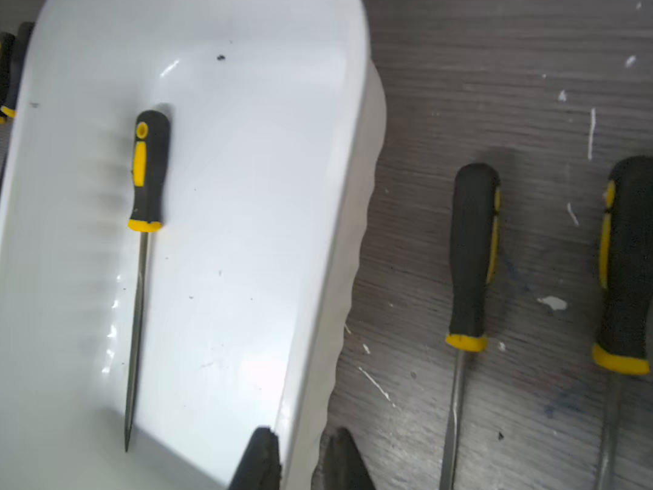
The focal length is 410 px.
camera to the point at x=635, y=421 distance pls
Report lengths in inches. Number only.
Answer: 5.4
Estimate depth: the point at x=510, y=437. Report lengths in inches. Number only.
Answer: 6.0
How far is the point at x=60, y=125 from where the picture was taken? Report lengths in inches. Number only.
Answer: 7.1
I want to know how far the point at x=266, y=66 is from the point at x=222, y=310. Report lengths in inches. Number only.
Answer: 4.3
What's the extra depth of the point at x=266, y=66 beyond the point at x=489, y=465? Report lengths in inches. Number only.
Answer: 1.1
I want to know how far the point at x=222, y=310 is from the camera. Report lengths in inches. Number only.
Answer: 7.9
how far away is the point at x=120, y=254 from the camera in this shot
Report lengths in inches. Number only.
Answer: 8.7
